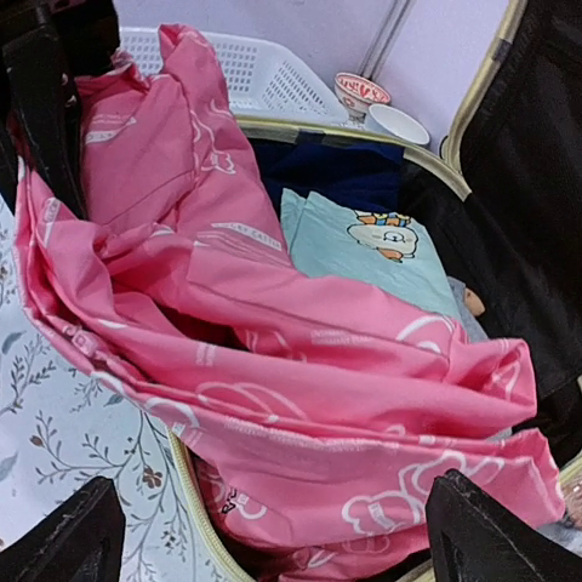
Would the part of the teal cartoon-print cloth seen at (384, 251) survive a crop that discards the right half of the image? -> no
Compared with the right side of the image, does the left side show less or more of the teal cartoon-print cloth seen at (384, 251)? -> less
